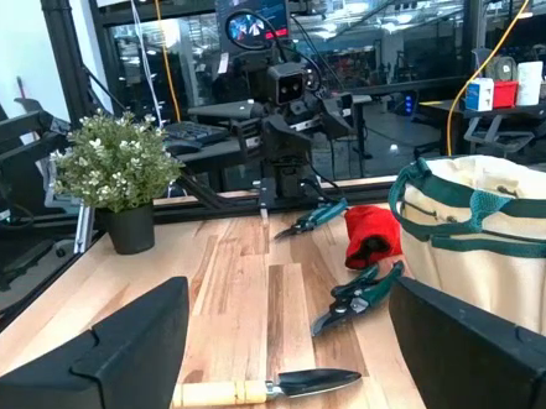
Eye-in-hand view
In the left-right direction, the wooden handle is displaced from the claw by 3 cm left.
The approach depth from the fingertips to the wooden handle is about 16 cm.
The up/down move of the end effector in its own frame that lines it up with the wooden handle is 19 cm down.
